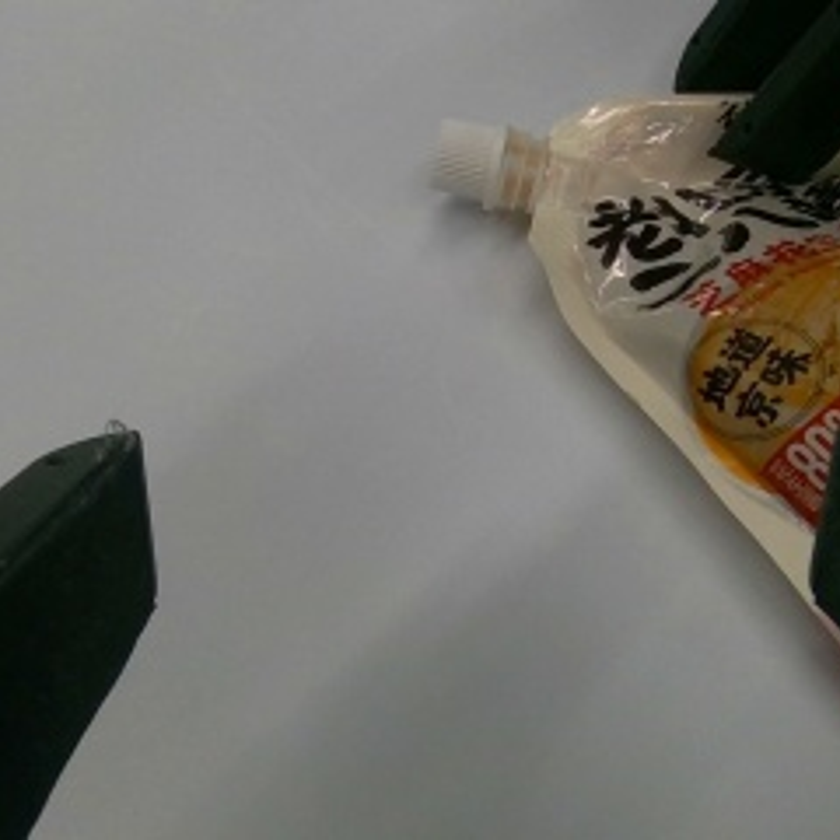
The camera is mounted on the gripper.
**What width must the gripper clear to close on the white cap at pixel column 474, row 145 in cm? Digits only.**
1.7

